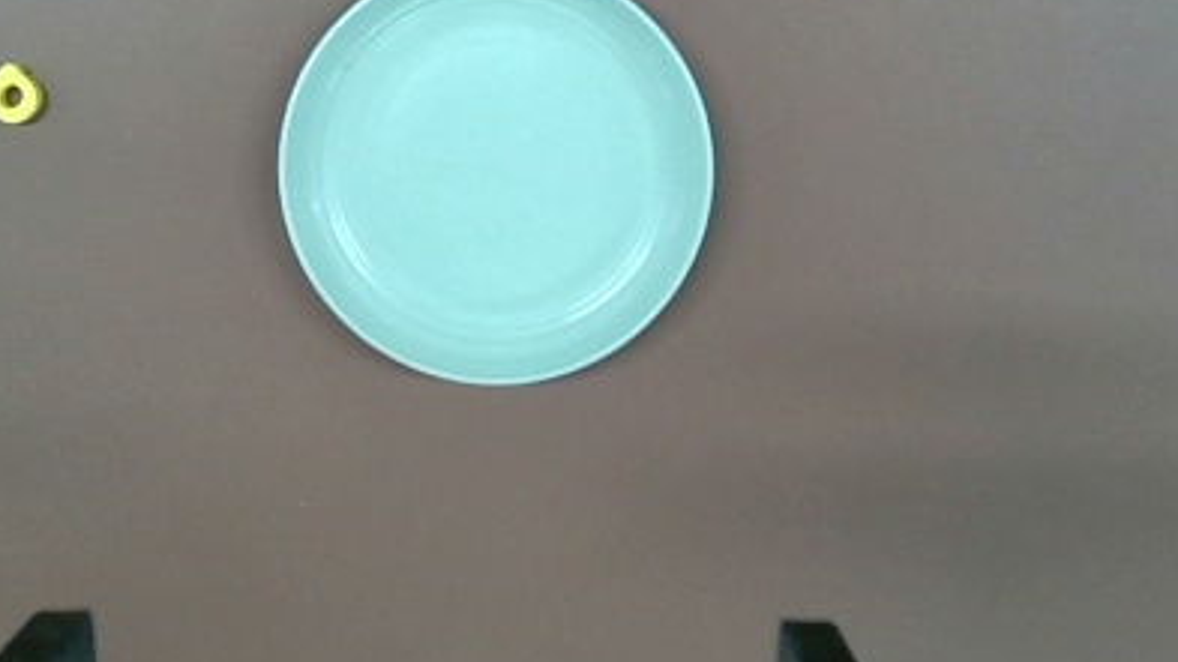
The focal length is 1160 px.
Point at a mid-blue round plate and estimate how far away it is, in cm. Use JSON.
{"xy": [499, 157], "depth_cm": 55.1}
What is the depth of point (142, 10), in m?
0.546
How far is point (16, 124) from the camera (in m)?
0.556
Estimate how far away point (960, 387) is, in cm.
56.8
